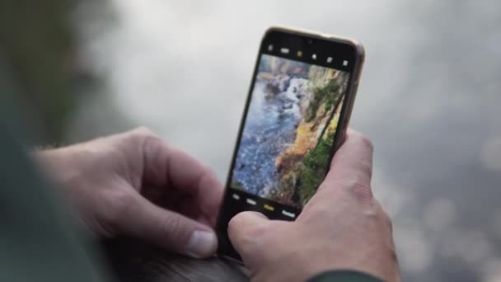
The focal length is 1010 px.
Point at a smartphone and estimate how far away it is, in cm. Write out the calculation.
Location: (290, 124)
Edge pixels: (234, 258), (326, 35)
Apparent size = √((326 − 234)² + (258 − 35)²) = 241 px
Physical size ≈ 15.0 cm
Distance = focal length × physical size ÷ apparent size = 1010 × 15.0 ÷ 241 = 62.9 cm
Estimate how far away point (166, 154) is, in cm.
70.2
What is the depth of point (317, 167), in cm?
60.5
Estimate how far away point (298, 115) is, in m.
0.621
